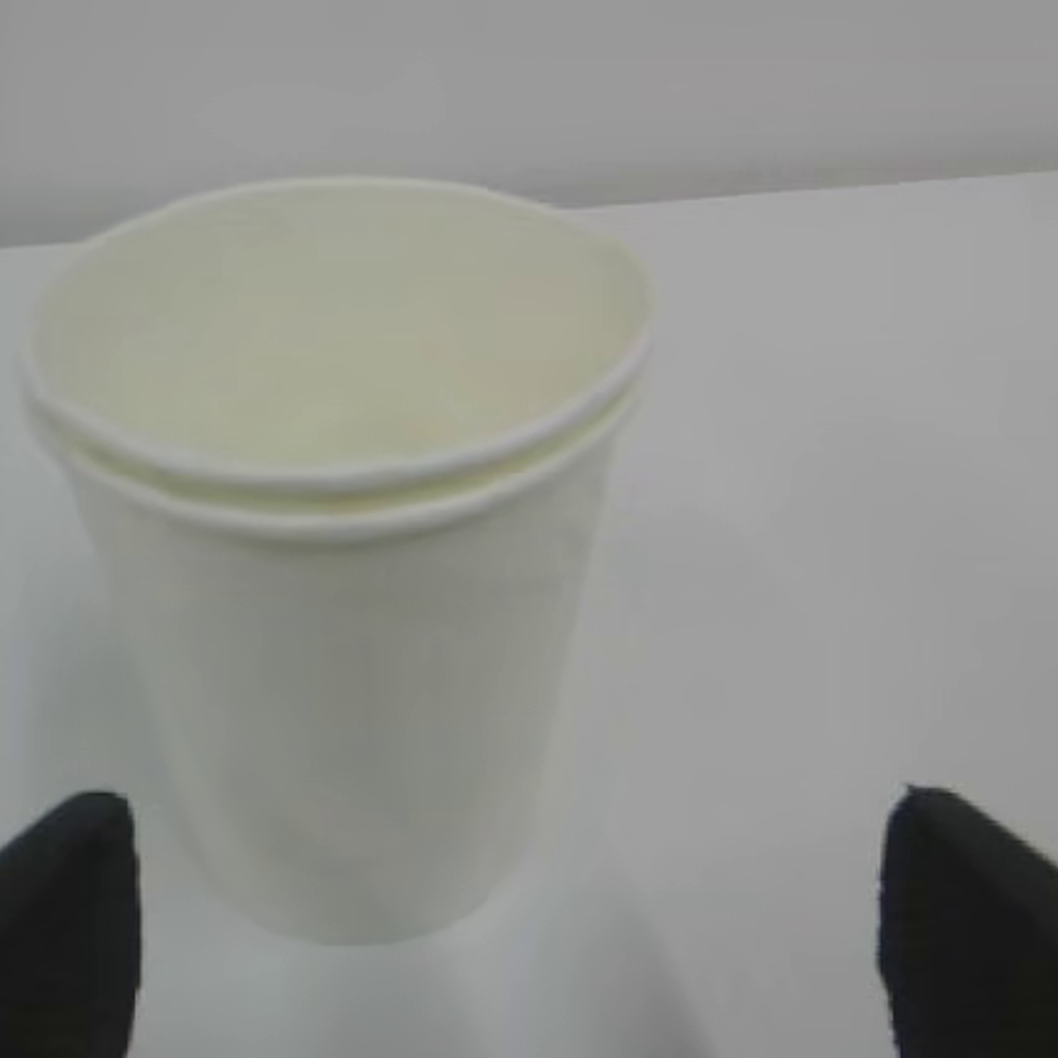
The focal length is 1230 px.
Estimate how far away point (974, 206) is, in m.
0.400
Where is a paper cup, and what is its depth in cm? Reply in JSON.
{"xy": [341, 476], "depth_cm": 11.7}
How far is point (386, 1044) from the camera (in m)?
0.160
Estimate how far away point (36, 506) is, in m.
0.250
